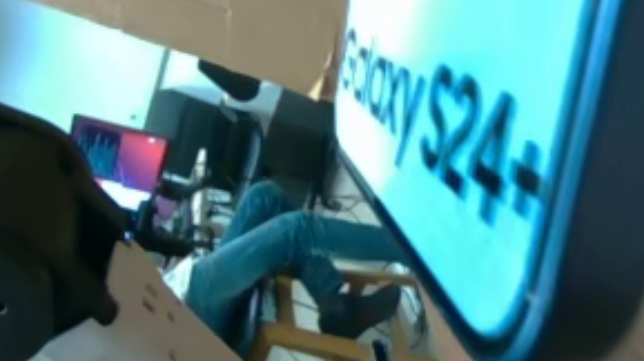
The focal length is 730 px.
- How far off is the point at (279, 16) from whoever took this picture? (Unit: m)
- 0.83 m
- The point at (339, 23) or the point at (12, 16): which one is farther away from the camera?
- the point at (12, 16)
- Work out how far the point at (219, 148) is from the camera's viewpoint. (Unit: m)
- 3.71 m
